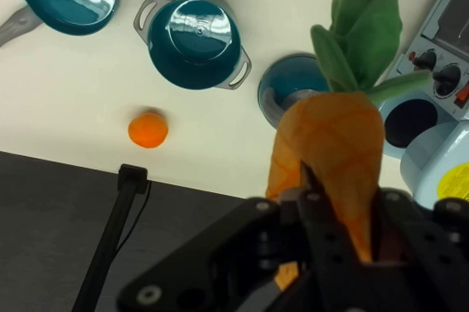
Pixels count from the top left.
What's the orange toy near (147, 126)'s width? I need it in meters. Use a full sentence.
The orange toy near (147, 126) is roughly 0.055 m across.

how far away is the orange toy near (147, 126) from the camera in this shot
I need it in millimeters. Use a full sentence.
The distance between the lens and the orange toy near (147, 126) is 545 mm.

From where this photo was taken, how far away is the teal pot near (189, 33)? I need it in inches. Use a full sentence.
Relative to the camera, the teal pot near (189, 33) sits at a depth of 19.9 in.

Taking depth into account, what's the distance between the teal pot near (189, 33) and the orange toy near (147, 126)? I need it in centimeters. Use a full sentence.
The real-world distance between the teal pot near (189, 33) and the orange toy near (147, 126) is approximately 15.3 cm.

